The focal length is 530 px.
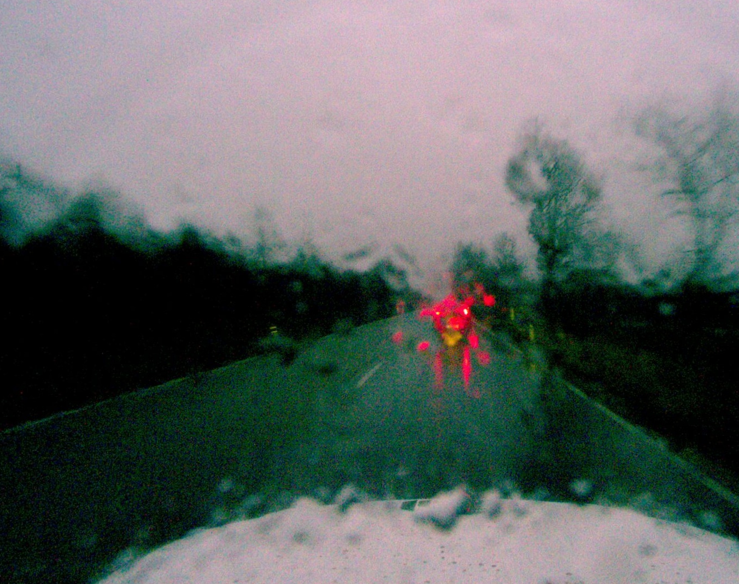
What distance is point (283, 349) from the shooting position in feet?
59.8

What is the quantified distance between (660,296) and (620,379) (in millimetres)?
8176

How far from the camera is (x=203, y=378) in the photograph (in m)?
11.9

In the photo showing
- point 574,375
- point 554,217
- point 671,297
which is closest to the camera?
point 574,375

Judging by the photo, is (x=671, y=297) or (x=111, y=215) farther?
(x=111, y=215)

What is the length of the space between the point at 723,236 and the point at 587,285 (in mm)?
11280

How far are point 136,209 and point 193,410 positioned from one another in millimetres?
17065

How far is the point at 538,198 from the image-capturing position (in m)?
27.6

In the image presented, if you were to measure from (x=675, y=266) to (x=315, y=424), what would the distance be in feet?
40.3

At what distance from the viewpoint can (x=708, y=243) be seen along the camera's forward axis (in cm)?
1397

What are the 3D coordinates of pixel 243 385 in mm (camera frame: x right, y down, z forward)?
(-2250, 1719, 10211)

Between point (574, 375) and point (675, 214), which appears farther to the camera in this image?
point (675, 214)

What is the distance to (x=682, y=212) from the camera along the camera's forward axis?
14.1 m

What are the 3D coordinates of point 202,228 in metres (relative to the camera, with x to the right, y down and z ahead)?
(-7.11, -2.74, 24.50)

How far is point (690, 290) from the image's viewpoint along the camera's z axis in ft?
43.9

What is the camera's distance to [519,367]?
58.7 ft

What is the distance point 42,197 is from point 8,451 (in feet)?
41.9

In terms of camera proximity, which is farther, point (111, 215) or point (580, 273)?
point (580, 273)

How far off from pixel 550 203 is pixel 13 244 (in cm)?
2143

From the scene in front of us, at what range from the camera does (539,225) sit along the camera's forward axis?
1072 inches

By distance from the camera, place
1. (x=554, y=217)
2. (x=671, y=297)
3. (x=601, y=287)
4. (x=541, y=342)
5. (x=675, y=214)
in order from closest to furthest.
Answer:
(x=675, y=214), (x=671, y=297), (x=541, y=342), (x=601, y=287), (x=554, y=217)

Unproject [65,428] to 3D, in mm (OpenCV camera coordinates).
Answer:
(-3766, 1709, 7260)

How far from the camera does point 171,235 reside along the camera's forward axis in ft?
75.0
